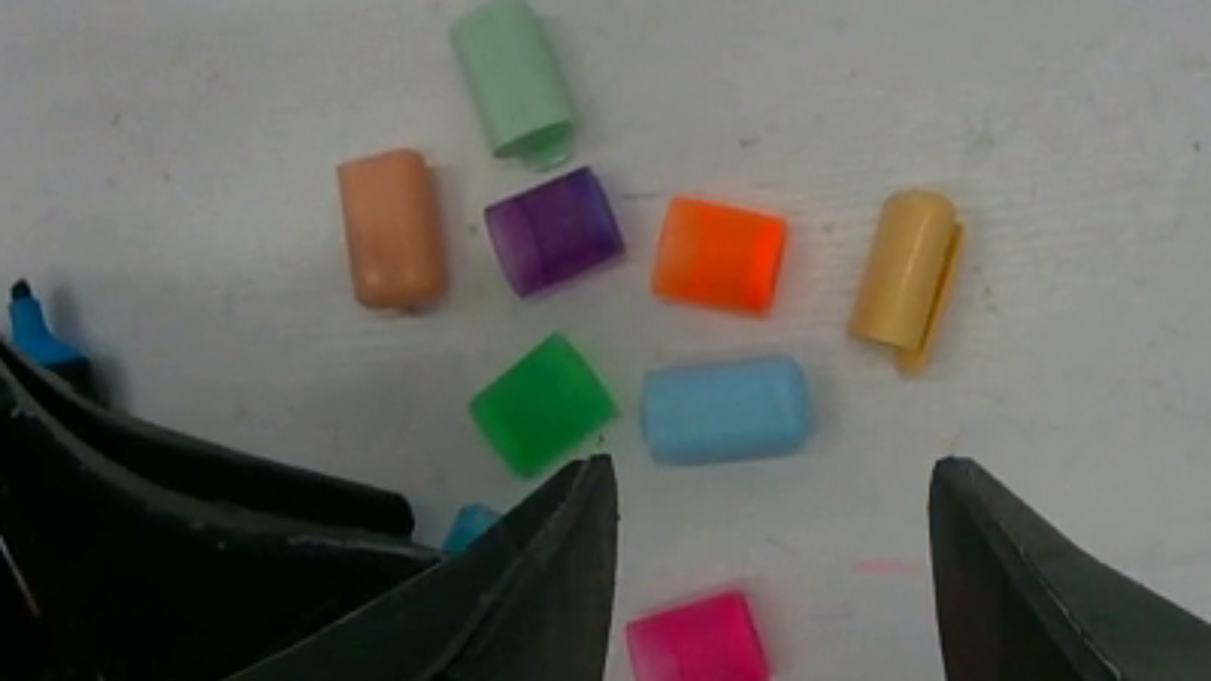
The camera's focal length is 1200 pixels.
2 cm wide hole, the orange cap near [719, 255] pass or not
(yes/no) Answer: no
